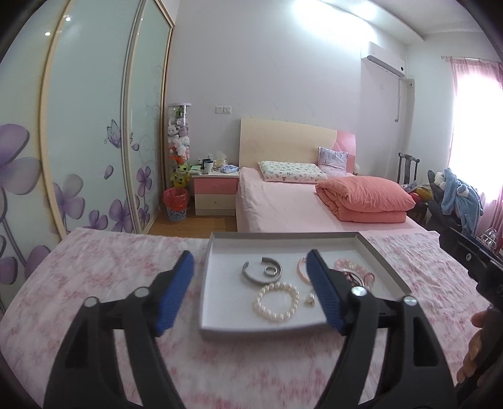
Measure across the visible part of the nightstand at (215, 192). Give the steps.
Real span ≈ 46.4 cm
Edge pixels: (215, 171), (215, 215)
Span in the image = 215 − 171 = 44 px
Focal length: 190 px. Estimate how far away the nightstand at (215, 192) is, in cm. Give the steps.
Distance from the camera = focal length × real span / span in the image = 190 × 46.4 / 44 = 200.4 cm
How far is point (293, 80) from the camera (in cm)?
187.0
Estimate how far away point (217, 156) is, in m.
2.058
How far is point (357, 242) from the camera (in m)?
0.385
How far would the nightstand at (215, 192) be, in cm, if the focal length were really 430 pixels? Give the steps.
Distance from the camera = focal length × real span / span in the image = 430 × 46.4 / 44 = 453.5 cm
